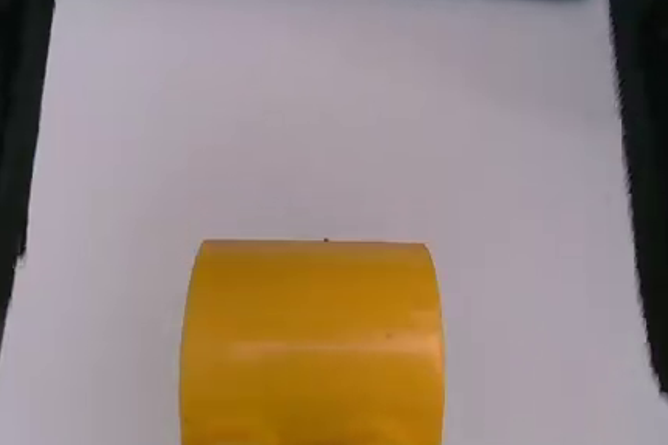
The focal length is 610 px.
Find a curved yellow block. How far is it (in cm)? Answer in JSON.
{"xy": [312, 376], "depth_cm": 7.3}
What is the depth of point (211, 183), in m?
0.339
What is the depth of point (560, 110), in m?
0.373
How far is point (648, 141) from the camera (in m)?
0.091
